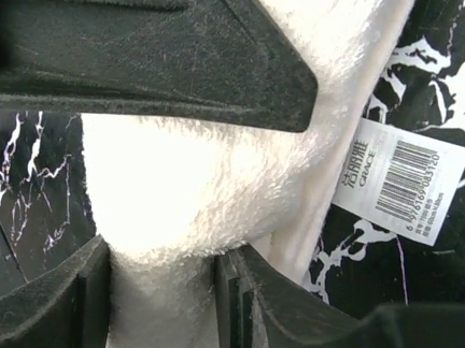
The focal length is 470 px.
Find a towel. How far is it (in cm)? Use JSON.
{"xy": [201, 187], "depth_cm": 12.2}
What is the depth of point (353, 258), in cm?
15.3
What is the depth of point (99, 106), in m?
0.10
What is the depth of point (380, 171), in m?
0.14
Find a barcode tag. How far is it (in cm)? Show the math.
Location: (404, 167)
Edge pixels: (383, 226), (416, 134)
Size in the image = sqrt((416 - 383)^2 + (226 - 134)^2) = 98 px
Physical size ≈ 3.0 cm
Distance from the camera = focal length * physical size / size in the image = 470 * 3.0 / 98 = 14.4 cm
